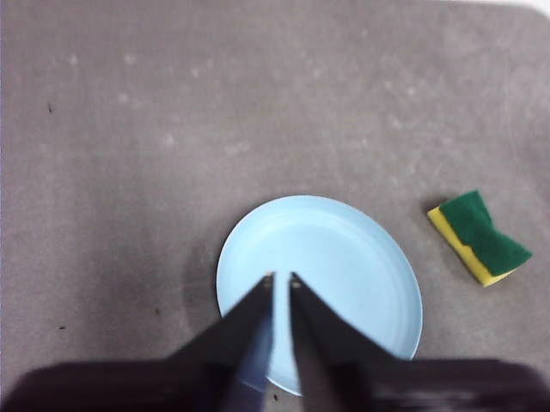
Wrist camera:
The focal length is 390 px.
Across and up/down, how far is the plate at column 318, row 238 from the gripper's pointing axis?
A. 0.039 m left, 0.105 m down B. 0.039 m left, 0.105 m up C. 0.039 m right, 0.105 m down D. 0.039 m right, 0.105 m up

C

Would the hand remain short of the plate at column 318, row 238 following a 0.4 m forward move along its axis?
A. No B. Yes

A

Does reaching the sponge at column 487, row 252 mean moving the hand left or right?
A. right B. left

A

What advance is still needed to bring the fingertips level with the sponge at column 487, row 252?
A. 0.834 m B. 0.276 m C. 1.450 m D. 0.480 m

B

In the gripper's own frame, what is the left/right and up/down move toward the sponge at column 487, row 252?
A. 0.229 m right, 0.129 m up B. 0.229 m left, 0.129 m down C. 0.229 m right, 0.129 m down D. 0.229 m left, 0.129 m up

C

